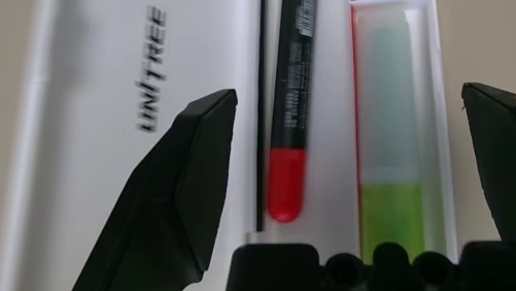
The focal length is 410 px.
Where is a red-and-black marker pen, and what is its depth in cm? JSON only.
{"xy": [296, 27], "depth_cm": 19.8}
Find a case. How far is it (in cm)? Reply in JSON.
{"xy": [149, 17], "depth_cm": 17.1}
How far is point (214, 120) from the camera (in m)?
0.11
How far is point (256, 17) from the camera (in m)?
0.21
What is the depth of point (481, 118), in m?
0.11
